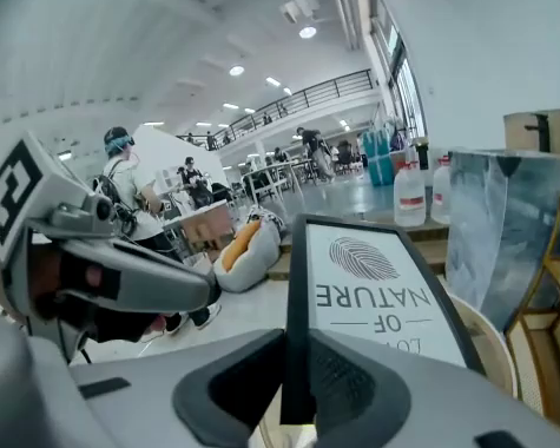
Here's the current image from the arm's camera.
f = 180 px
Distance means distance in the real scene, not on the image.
The estimated distance from pixel (176, 322) to pixel (414, 340) is 1651mm.
The estimated distance from pixel (388, 147) to pixel (416, 209) is 1640mm.
The distance from pixel (445, 190) to pixel (447, 123) is 1031mm.
The photo places pixel (416, 209) at a depth of 1157mm.
Pixel (388, 147) sits 2305mm from the camera.
